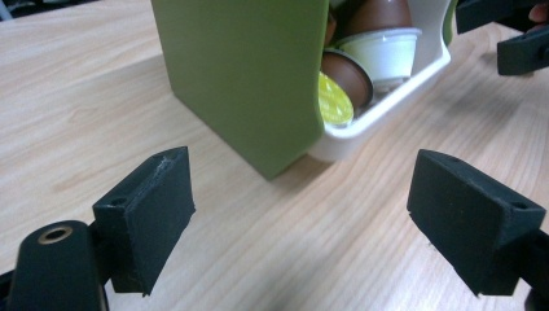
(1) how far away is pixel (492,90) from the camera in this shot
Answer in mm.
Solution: 280
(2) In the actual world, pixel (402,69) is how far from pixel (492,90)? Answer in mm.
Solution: 167
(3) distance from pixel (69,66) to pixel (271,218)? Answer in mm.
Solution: 231
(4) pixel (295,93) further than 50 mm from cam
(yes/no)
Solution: Yes.
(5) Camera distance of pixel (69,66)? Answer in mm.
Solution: 249
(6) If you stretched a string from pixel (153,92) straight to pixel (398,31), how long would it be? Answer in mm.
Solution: 190
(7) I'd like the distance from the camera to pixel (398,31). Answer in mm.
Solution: 177
